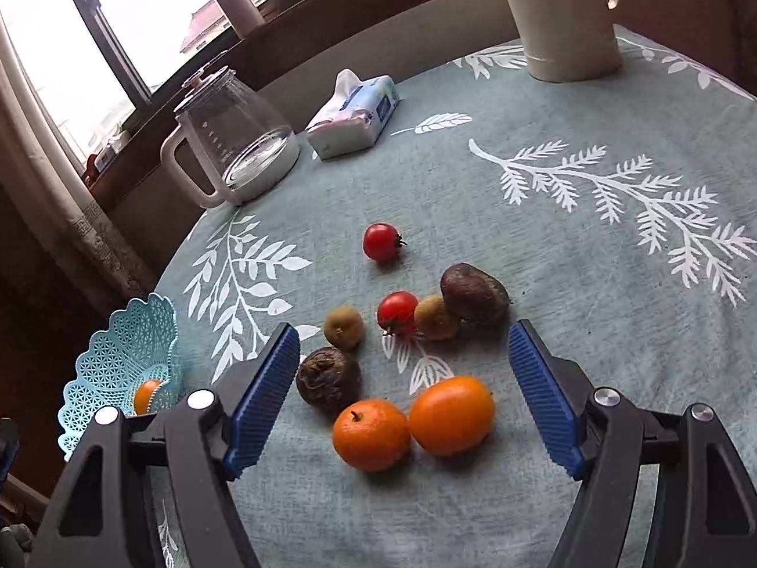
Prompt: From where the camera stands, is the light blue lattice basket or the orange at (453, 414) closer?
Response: the orange

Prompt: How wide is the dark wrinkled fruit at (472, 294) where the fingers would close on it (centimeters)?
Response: ~2.8 cm

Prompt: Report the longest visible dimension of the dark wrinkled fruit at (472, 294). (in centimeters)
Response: ~4.1 cm

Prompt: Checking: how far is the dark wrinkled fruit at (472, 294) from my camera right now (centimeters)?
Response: ~18.2 cm

